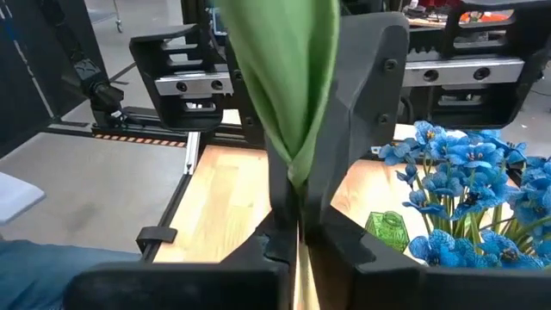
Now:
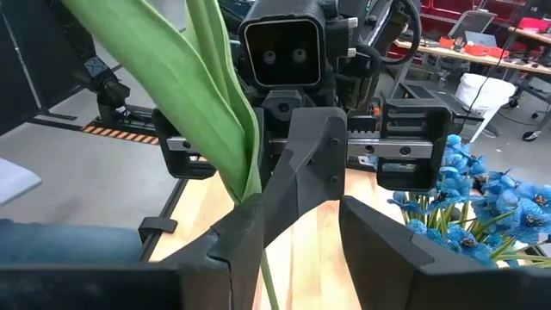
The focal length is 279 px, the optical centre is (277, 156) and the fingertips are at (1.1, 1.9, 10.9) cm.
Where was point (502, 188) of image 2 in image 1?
[549, 181]
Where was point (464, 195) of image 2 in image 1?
[501, 196]
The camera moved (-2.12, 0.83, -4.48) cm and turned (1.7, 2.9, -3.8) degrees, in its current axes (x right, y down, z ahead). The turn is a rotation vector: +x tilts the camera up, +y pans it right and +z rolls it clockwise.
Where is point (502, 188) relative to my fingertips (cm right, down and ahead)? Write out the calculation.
In image 1: (549, 181)
Lens distortion: small
With the camera's turn undone = (549, 181) rotated by (-1.7, -2.9, 3.8) degrees = (521, 205)
Shift in x = 521 - 502 = 19 px
Pixels from centre = 521 - 277 = 244 px
Depth = (focal length * move right - pixels from centre * move ahead) / shift = (279 * (-2.12) - 244 * (-4.48)) / 19 = (-591.48 - (-1093.12)) / 19 = 501.64 / 19 = 26.4 cm
Right of the camera: about 21.6 cm
Down from the camera: about 3.0 cm
Offset = (right, down, depth) - fingertips = (21.6, 3.0, 26.4) - (1.1, 1.9, 10.9) = (20.5, 1.1, 15.5) cm
Between the fingers? no
